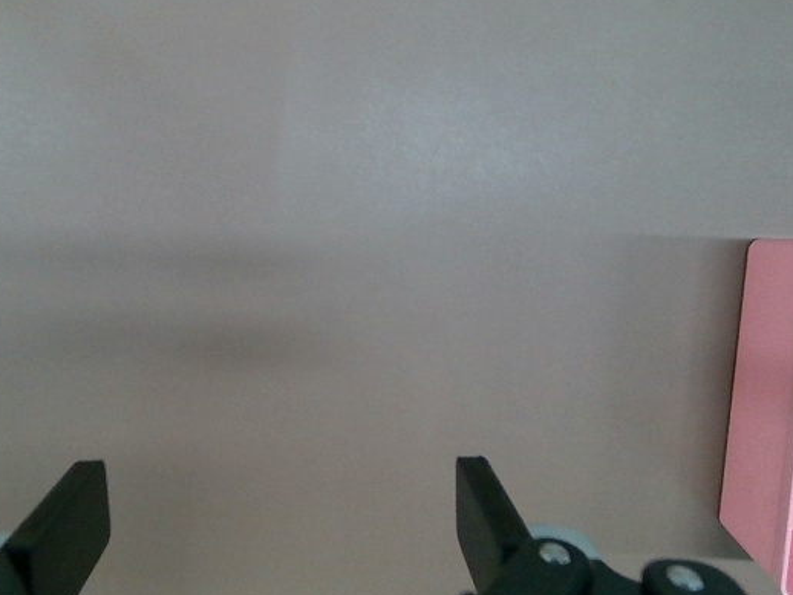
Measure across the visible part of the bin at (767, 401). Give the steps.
True size ~ 30.1 cm
Opposite edges: (764, 240), (764, 568)
Size in pixels = 568 - 240 = 328 px
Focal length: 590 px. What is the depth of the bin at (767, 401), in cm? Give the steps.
Distance from the camera = focal length * true size / size in pixels = 590 * 30.1 / 328 = 54.1 cm
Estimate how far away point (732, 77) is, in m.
0.569
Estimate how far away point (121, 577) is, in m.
0.644
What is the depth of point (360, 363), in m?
0.611
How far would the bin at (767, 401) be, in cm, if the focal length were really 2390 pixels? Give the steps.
Distance from the camera = focal length * true size / size in pixels = 2390 * 30.1 / 328 = 219.3 cm
